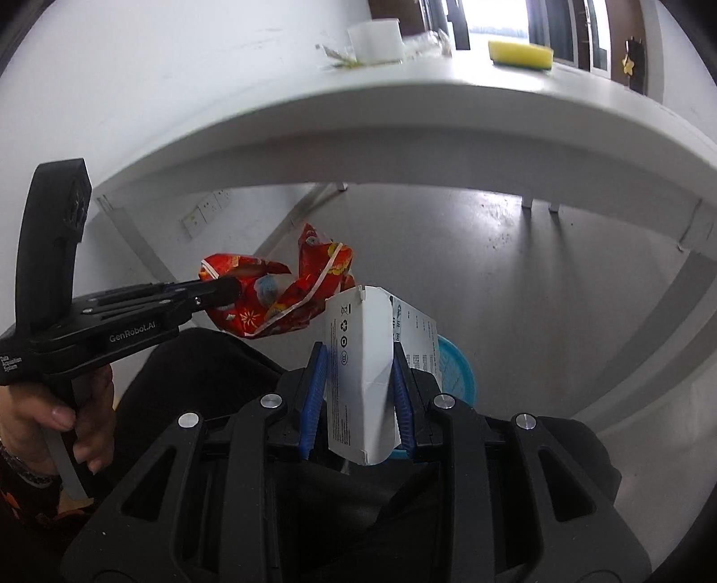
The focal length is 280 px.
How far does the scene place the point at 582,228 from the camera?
96.3 cm

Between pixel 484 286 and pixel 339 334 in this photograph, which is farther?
pixel 484 286

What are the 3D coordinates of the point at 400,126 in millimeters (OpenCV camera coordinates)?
(21, -76, 117)

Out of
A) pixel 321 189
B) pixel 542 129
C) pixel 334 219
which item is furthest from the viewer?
pixel 321 189

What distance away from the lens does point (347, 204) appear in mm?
1404

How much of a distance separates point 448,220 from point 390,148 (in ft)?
3.674

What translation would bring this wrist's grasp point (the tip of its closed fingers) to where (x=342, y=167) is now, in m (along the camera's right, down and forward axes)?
(-0.010, -0.108, 0.029)

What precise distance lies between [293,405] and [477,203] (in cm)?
135.5

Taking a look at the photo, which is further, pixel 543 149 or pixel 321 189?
pixel 321 189

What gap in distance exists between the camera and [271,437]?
0.065 m

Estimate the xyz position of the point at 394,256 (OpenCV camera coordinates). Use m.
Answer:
(0.149, -0.109, 1.077)

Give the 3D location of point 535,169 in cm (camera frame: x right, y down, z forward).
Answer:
(9.0, -5.7, 10.8)

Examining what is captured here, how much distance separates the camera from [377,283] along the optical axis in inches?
39.36

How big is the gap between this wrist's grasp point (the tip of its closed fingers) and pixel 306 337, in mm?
801

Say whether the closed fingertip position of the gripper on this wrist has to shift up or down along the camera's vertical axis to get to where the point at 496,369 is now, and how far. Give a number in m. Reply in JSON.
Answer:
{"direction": "down", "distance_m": 0.208}

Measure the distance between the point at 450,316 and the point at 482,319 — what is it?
0.352 ft

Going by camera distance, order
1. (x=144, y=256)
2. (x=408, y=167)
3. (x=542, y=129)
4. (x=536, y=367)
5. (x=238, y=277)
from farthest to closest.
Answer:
(x=536, y=367) → (x=144, y=256) → (x=238, y=277) → (x=408, y=167) → (x=542, y=129)

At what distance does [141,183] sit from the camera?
23.9 centimetres

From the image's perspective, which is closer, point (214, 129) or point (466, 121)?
point (466, 121)

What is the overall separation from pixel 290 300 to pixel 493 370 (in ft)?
2.339

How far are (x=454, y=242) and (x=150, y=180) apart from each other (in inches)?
41.33

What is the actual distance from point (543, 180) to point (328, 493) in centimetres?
34.2

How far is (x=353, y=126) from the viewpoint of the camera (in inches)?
4.86

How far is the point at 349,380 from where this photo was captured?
0.352 ft

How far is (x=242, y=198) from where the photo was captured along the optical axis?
3.378 ft

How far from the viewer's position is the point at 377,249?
1.124 metres

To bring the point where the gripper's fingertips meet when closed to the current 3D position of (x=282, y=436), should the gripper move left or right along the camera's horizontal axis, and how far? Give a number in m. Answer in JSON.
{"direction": "left", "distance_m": 0.022}
